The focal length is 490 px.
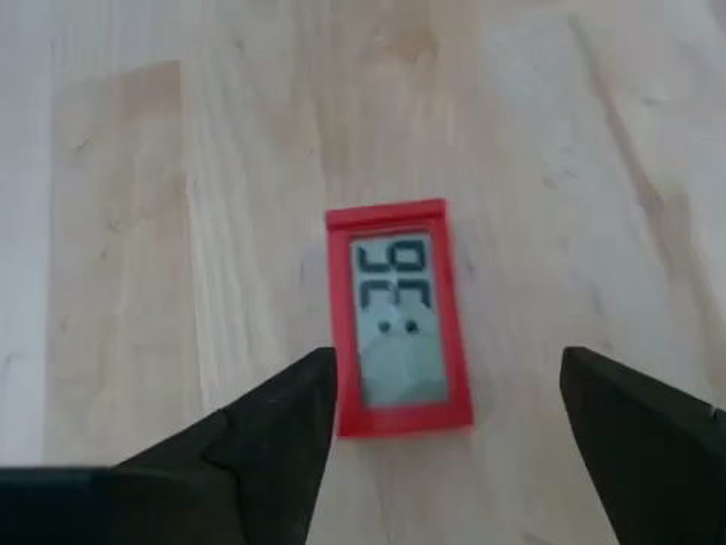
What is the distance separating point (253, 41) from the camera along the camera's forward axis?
0.183m

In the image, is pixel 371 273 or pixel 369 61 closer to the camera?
pixel 371 273

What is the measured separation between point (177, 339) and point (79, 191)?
0.067 metres

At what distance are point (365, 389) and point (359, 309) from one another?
2.2 cm

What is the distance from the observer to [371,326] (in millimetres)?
136

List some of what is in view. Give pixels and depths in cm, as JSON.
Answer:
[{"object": "red digital timer", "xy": [398, 321], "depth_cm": 13.6}]

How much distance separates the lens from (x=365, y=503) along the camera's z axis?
130mm

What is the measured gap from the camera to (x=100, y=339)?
15.7cm

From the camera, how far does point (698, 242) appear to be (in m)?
0.135

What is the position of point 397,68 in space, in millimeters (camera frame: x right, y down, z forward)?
(12, -70, 170)

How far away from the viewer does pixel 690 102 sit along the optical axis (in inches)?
5.82

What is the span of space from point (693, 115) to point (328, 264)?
123 mm

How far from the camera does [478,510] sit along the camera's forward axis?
0.407 feet

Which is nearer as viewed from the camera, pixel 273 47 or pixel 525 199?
pixel 525 199

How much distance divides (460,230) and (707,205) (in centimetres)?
7.4

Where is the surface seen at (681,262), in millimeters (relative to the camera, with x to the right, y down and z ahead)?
(92, -3, 134)

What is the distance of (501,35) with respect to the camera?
16.7 cm

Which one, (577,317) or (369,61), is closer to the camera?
(577,317)
